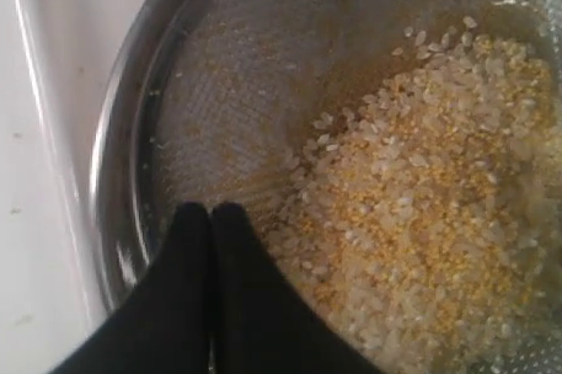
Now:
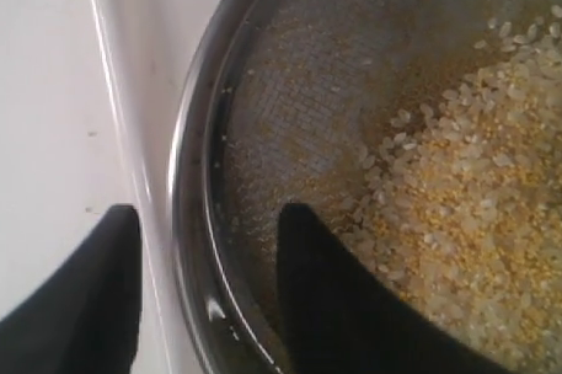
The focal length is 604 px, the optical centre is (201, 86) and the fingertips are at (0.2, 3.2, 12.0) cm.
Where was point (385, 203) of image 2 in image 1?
[309, 202]
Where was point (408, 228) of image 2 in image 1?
[331, 225]
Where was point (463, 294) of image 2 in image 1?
[382, 287]
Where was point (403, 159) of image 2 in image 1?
[326, 160]
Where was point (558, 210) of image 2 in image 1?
[470, 208]
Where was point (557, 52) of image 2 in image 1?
[468, 60]
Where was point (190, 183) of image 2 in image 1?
[115, 182]
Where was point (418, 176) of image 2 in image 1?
[340, 176]
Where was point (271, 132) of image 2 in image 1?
[199, 133]
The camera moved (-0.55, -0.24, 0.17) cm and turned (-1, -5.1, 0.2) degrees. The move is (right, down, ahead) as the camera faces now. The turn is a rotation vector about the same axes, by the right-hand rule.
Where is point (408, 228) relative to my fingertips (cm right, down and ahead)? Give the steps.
In image 1: (331, 225)
Lens distortion: small
Corrected for the turn = (331, 225) rotated by (1, 5.1, -0.2) degrees = (388, 217)
Disparity in x = 388 - 408 = -20 px
Pixels from centre = 388 - 201 = 187 px
Depth = (focal length · move right - pixels from centre · move ahead) / disparity = (604 · (-0.55) - 187 · 0.17) / (-20) = (-332.2 - 31.79) / (-20) = -363.99 / (-20) = 18.2 cm
Right of the camera = (x - centre x) · depth / focal length = (408 - 201) · 18.2 / 604 = 6.2 cm
Down from the camera = (y - centre y) · depth / focal length = (228 - 86) · 18.2 / 604 = 4.3 cm
From the fingertips = (right, down, depth) - fingertips = (6.2, 4.3, 18.2) - (0.2, 3.2, 12.0) = (6.0, 1.1, 6.2) cm
Between the fingers? no
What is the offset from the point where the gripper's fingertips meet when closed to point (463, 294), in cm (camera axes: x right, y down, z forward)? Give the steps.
In image 1: (382, 287)
Lens distortion: small, but the parallax is too slight for a reliable depth
Estimated depth ≈ 18.5 cm
Right of the camera = (x - centre x) · depth / focal length = (463 - 201) · 18.5 / 604 = 8.0 cm
Down from the camera = (y - centre y) · depth / focal length = (294 - 86) · 18.5 / 604 = 6.4 cm
From the fingertips = (right, down, depth) - fingertips = (8.0, 6.4, 18.5) - (0.2, 3.2, 12.0) = (7.8, 3.2, 6.5) cm
Between the fingers? no
